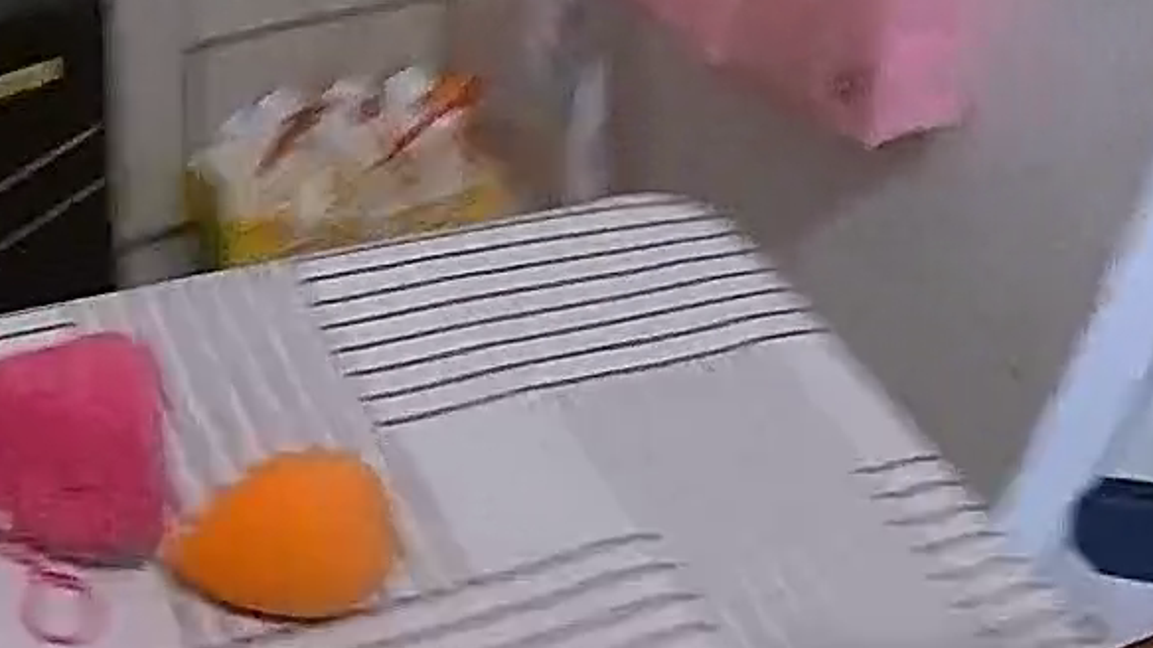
Operator: Which way sideways should the pink pompom move so that it sits halfway across the photo horizontally?
Robot: Right
Operator: Going by the photo, to move the orange plush ball to where the pink pompom is, would you go right or left?
Robot: Left
Operator: in the photo, does the pink pompom have to go down or up to get to the orange plush ball?
Robot: Down
Operator: Is the orange plush ball less than 7.4 centimeters wide from edge to edge? (yes/no)
Robot: Yes
